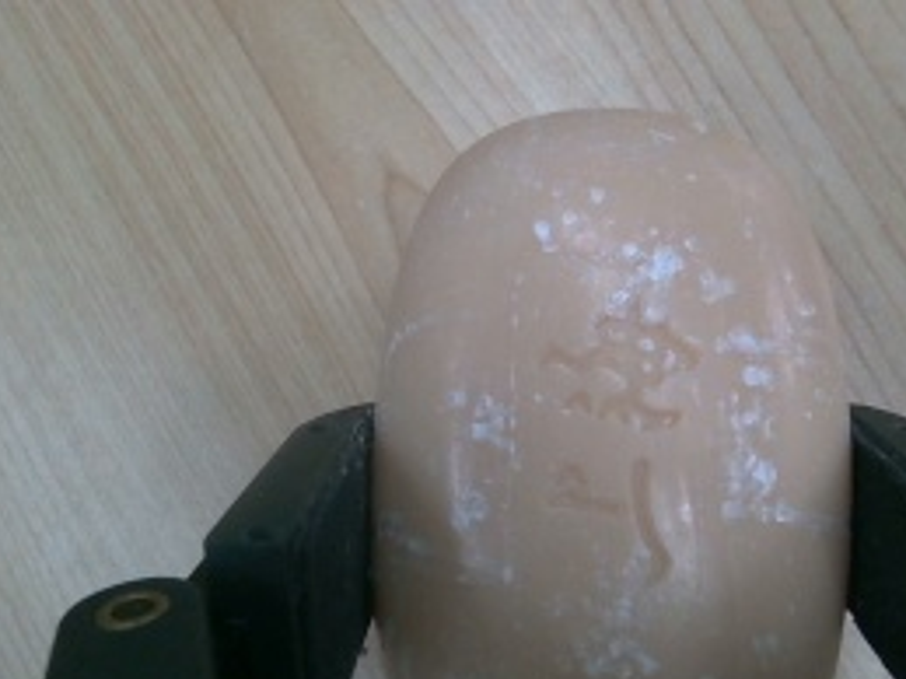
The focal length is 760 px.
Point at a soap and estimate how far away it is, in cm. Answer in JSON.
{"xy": [610, 467], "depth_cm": 6.8}
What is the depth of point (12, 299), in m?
0.136
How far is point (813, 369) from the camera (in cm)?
7.4
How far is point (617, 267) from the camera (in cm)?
7.2
